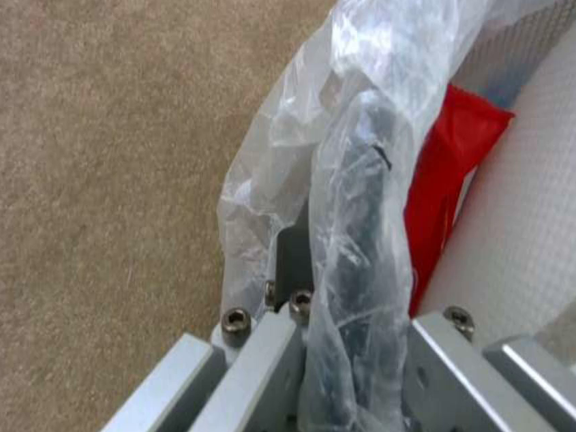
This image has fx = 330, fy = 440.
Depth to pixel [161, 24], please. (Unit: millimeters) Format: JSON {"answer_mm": 410}
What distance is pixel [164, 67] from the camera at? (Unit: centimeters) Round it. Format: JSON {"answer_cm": 39}
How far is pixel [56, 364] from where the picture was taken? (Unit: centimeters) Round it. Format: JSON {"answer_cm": 27}
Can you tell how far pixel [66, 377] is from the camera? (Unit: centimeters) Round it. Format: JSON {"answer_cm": 27}
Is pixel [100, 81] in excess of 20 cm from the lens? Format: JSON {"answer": true}
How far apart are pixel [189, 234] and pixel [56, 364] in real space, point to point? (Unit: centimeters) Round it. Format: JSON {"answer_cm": 14}
